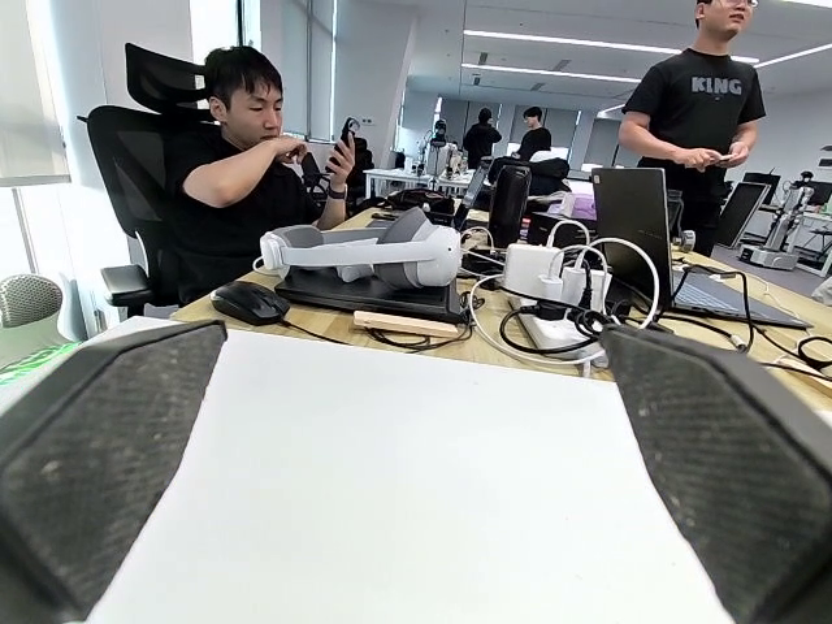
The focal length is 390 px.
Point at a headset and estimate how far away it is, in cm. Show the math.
Pixel: (414, 254)
Opposite edges: (260, 248), (460, 248)
Span in pixels = 460 - 260 = 200 px
True span ~ 28.4 cm
Distance from the camera = focal length * true span / span in pixels = 390 * 28.4 / 200 = 55.4 cm
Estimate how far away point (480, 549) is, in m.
0.233
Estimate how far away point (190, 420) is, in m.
0.080
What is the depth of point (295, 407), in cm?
34.2
